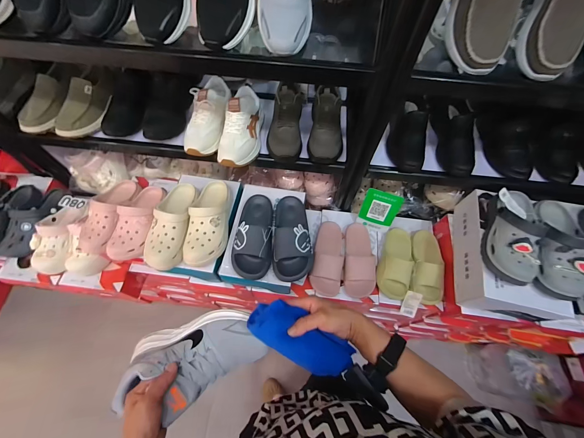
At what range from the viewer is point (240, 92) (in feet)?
2.445

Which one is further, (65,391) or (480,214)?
(65,391)

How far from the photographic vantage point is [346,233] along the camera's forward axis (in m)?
0.889

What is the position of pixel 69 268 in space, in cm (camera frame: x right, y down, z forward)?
(-68.6, 15.3, 79.1)

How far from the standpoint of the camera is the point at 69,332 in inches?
48.59

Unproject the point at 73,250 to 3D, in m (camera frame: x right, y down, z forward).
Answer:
(-0.657, 0.094, 0.772)

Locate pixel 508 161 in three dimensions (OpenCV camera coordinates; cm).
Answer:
(61.7, -16.5, 73.3)

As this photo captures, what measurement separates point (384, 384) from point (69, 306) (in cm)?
147.4

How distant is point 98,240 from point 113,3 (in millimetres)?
558

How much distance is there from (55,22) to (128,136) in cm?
27.4

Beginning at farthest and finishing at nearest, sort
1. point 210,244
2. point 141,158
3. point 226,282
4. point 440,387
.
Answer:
point 141,158, point 226,282, point 210,244, point 440,387

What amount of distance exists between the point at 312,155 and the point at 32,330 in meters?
1.634

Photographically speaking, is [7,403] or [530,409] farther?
[7,403]

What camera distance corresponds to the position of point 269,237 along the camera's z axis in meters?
0.729

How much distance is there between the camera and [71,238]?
79.0cm

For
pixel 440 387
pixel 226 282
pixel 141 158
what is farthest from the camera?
pixel 141 158

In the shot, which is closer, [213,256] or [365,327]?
[365,327]

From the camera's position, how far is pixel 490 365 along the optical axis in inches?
43.11

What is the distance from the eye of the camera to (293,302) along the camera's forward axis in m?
0.440

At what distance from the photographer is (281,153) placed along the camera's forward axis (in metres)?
0.716

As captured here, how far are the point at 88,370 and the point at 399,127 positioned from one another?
5.673ft

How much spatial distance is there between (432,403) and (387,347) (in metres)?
0.086

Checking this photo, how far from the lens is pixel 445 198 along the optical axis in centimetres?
85.5
